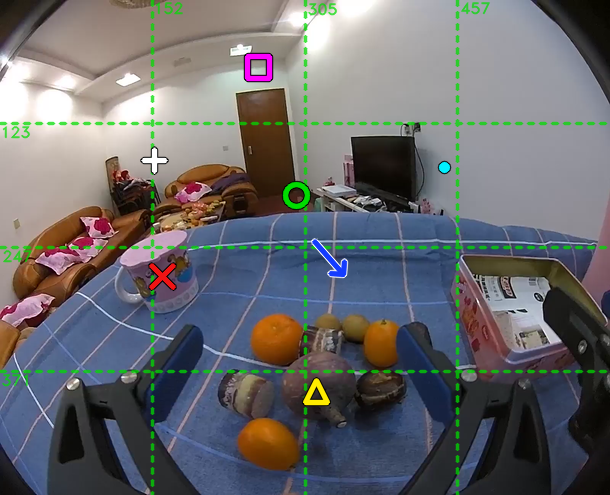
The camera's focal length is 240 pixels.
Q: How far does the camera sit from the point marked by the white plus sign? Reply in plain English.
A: The distance between the lens and the point marked by the white plus sign is 131.3 inches.
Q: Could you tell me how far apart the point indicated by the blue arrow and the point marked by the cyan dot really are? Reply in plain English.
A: In the real scene, the point indicated by the blue arrow and the point marked by the cyan dot are separated by 54.6 inches, point to point.
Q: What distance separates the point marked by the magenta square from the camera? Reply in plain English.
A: The camera is separated from the point marked by the magenta square by 125.2 inches.
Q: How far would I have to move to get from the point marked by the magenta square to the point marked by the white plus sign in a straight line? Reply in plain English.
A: Between the point marked by the magenta square and the point marked by the white plus sign, the distance is 100.7 inches.
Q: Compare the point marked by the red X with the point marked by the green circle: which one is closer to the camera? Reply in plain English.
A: Looking at the point marked by the red X and the point marked by the green circle, what sits nearer the lens is the point marked by the red X.
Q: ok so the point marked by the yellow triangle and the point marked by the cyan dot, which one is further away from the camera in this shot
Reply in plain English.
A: For the point marked by the yellow triangle versus the point marked by the cyan dot, the deeper object is the point marked by the cyan dot.
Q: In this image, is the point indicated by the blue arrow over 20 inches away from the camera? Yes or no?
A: no
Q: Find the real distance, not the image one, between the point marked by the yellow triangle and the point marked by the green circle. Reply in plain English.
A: Taking depth into account, the point marked by the yellow triangle and the point marked by the green circle are 170.3 inches apart.
